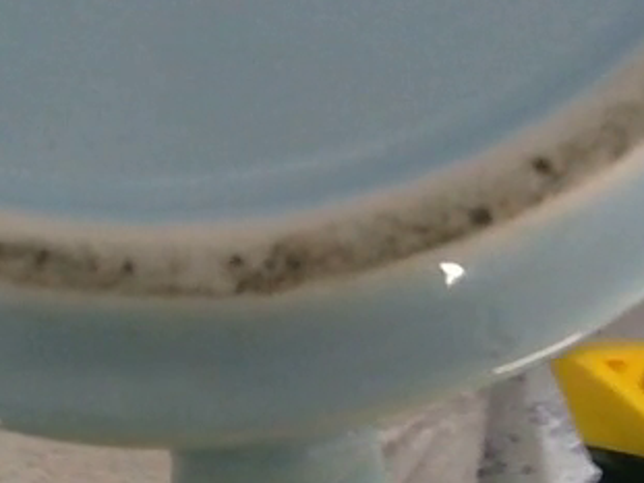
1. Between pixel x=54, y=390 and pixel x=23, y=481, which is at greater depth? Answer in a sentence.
It would be pixel x=23, y=481.
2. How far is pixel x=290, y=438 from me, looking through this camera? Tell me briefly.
48 mm from the camera.
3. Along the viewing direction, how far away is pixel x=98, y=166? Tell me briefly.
Estimated at 51 mm.
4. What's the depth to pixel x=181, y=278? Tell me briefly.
46 mm, roughly.
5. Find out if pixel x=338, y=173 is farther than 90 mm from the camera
no
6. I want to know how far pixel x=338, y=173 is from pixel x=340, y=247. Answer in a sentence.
That's roughly 6 mm.
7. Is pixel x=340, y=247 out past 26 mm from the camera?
yes
